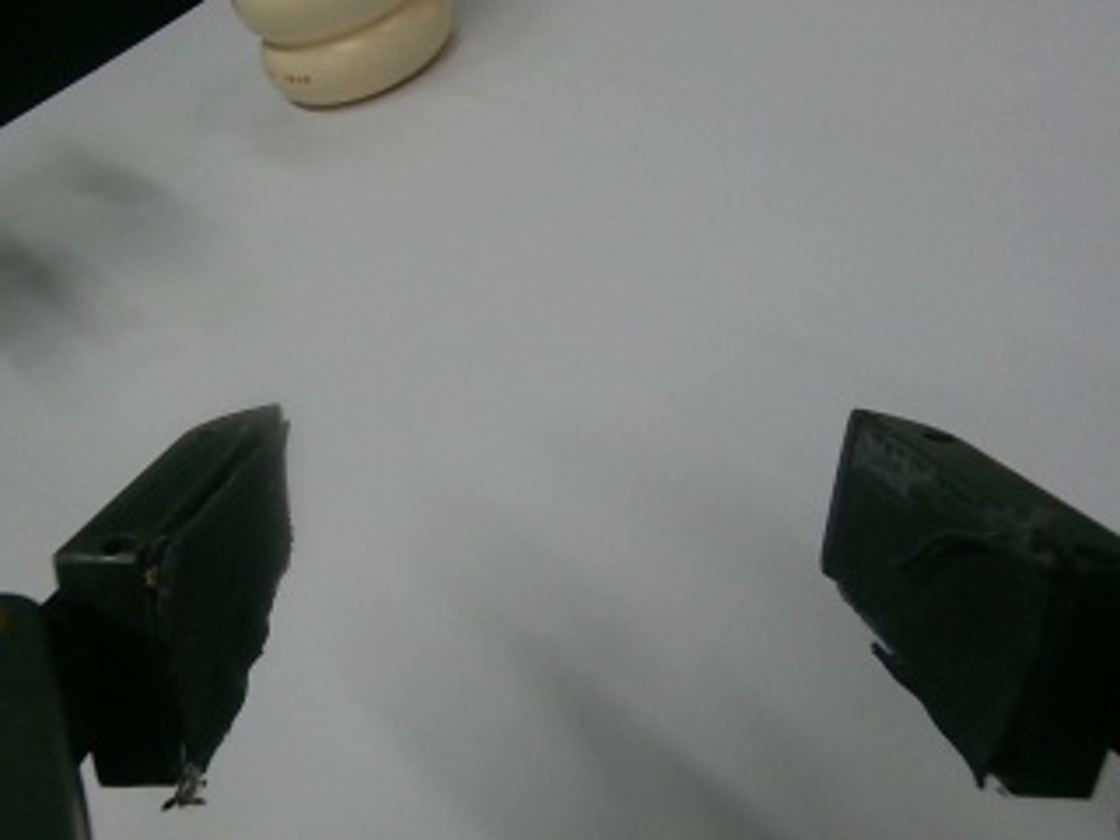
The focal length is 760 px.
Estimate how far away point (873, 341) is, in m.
0.204
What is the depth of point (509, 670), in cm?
17.7
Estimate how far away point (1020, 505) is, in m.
0.072
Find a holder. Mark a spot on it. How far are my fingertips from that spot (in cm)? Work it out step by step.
Where the fingertips would meet: pixel (541, 463), depth: about 11.2 cm
Holder: pixel (344, 40), depth: about 35.7 cm
Ahead = object depth - fingertip depth = 35.7 - 11.2 = 24.5 cm
Right of the fingertips: about -7.3 cm
Down from the fingertips: about -18.5 cm
Total distance = sqrt(ahead^2 + right^2 + down^2) = sqrt(24.5^2 + (-7.3)^2 + (-18.5)^2) = 31.6 cm
